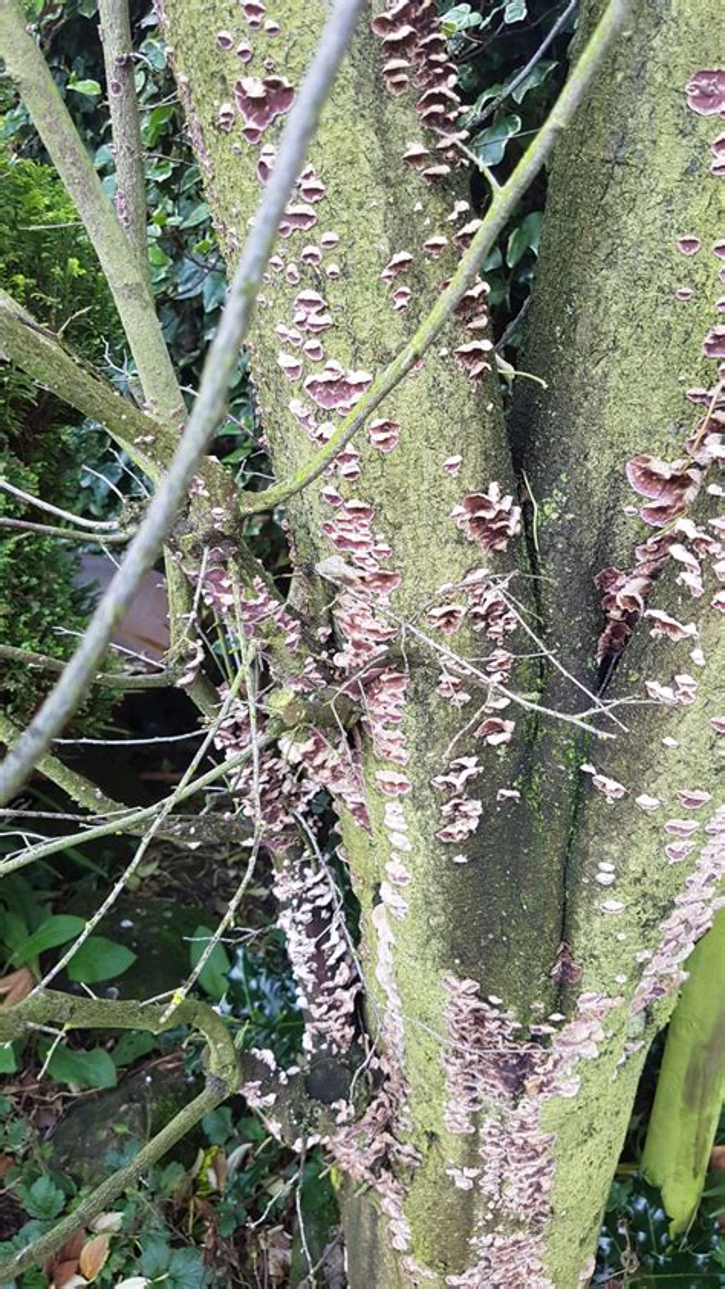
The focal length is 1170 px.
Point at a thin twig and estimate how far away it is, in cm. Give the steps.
Location: (144, 844)
Endpoints: (31, 994), (239, 676)
Apparent span = √((239 - 31)² + (994 - 676)²) = 380 px
Physical span ≈ 25.0 cm
Depth = focal length · physical span / apparent span = 1170 · 25.0 / 380 = 77.0 cm
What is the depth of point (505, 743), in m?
0.88
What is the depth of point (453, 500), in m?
0.80
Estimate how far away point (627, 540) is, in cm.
82.3
